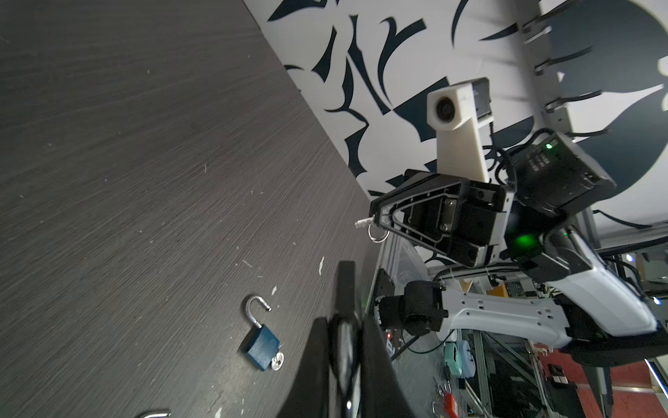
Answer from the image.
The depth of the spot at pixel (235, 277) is 31.2 cm.
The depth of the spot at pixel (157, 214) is 26.4 cm.
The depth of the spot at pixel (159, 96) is 30.5 cm.
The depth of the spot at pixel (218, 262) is 30.0 cm.
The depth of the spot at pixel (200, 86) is 35.7 cm.
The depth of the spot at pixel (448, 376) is 70.1 cm.
